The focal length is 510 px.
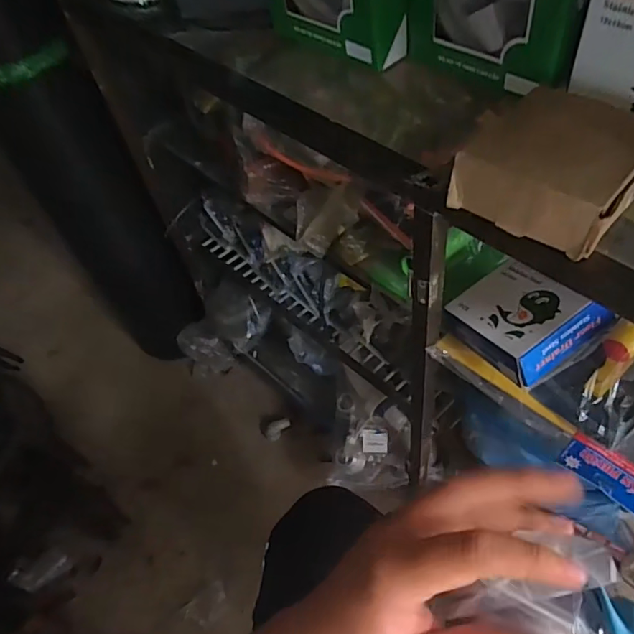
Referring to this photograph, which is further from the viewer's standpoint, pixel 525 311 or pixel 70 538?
pixel 70 538

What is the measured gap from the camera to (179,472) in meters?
1.293

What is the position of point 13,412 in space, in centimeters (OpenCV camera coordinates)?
(-63.5, 21.3, 113.6)

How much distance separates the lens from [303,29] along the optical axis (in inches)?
26.39

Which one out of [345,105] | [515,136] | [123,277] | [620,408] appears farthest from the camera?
[123,277]

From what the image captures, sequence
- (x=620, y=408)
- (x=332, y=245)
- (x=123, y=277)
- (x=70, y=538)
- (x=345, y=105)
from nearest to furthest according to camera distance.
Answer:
(x=620, y=408) < (x=345, y=105) < (x=332, y=245) < (x=70, y=538) < (x=123, y=277)

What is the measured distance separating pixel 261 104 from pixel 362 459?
2.235ft

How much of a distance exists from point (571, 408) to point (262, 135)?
527mm

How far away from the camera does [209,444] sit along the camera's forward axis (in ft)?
4.473

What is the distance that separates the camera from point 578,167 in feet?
1.272

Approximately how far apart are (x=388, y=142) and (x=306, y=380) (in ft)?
2.474

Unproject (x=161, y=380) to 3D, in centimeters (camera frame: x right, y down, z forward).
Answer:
(-45.3, 20.0, 155.2)

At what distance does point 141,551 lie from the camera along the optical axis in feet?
3.808

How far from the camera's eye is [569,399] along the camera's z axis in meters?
0.540

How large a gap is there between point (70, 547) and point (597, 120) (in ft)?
4.475

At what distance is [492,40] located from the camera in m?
0.538

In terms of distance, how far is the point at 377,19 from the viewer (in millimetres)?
581

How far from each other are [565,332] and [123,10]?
754 mm

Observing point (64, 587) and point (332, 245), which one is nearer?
point (332, 245)

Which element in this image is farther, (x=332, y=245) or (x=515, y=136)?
(x=332, y=245)

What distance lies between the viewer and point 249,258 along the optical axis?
116.3cm

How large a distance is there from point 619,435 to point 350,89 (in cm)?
52.9

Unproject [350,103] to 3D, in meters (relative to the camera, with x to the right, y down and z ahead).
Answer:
(0.048, -0.270, 0.697)
